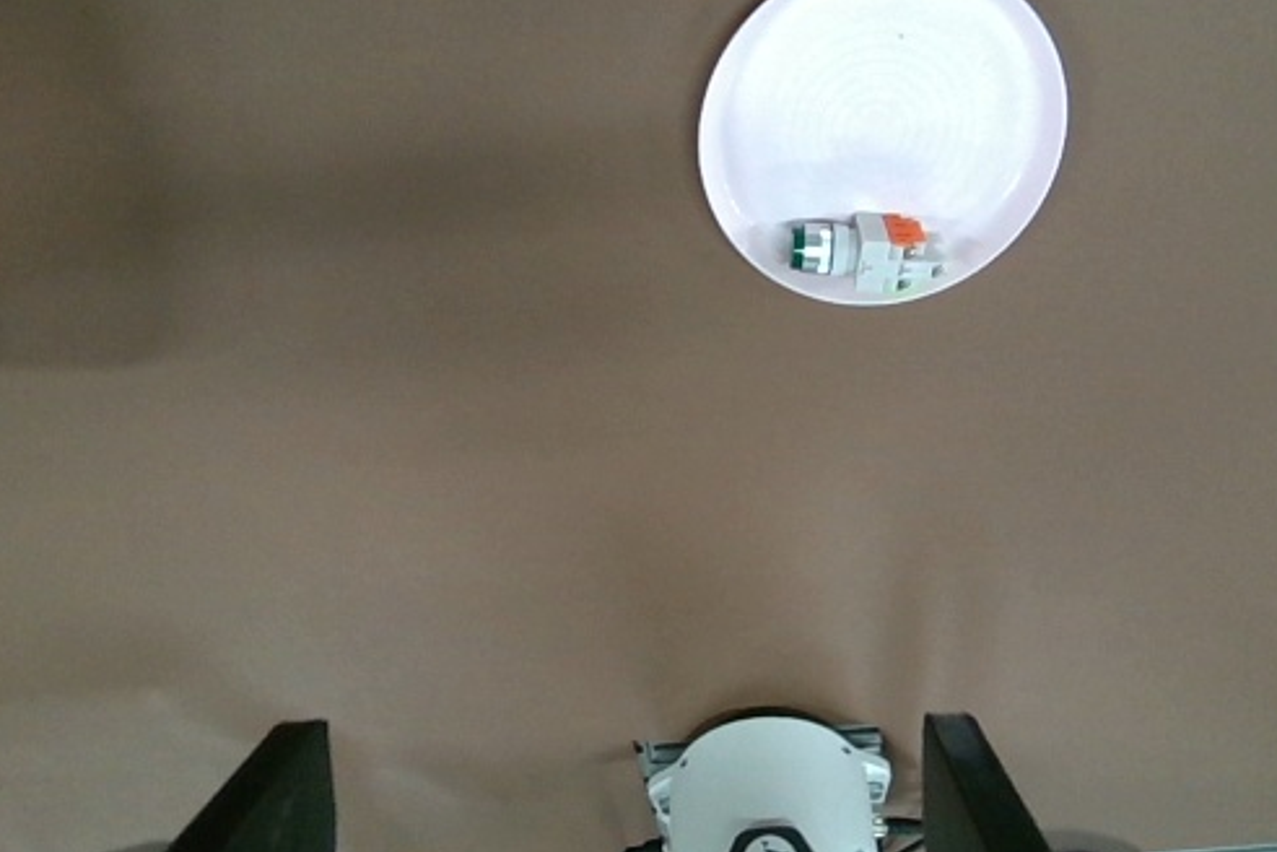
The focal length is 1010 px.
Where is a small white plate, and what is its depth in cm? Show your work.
Position in the image: (891, 81)
Endpoints: (702, 125), (1065, 125)
Size in the image = 1065 − 702 = 363 px
Real size ≈ 18.4 cm
Distance = focal length × real size / size in the image = 1010 × 18.4 / 363 = 51.2 cm
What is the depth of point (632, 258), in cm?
55.8
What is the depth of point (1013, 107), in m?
0.509
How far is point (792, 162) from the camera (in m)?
0.525
